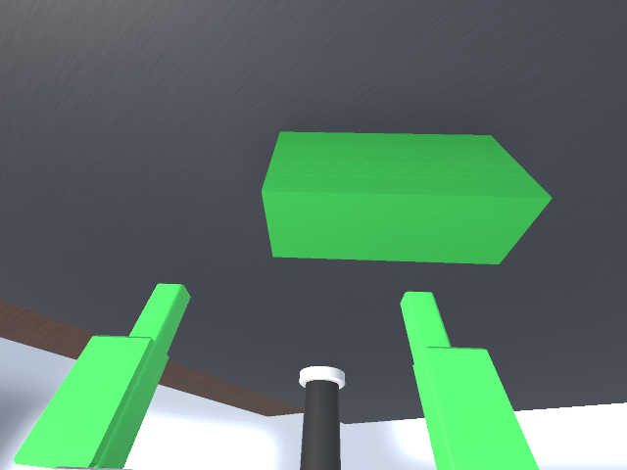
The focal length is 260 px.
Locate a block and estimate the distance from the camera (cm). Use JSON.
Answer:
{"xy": [397, 198], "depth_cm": 12.8}

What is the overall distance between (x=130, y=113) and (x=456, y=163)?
205mm

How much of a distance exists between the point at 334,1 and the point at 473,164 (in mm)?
110

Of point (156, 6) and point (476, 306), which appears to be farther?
point (476, 306)

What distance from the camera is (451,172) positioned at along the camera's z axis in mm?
139

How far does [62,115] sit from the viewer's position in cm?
17.5

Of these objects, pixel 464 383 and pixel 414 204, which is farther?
pixel 414 204

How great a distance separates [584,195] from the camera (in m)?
0.200

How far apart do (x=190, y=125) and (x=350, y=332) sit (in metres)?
0.332

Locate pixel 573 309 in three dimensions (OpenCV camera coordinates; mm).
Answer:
(314, 90, 315)

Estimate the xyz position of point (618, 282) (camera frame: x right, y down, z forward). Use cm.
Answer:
(32.0, 5.0, 27.4)

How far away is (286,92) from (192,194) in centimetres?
11.5

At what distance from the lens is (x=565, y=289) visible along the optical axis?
0.940 feet

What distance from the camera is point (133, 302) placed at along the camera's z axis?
0.351 meters

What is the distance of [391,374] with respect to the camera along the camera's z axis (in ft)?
1.669

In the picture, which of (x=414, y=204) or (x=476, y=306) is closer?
(x=414, y=204)

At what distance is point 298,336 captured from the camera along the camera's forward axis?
0.404 m

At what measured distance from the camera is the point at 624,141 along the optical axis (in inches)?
6.69
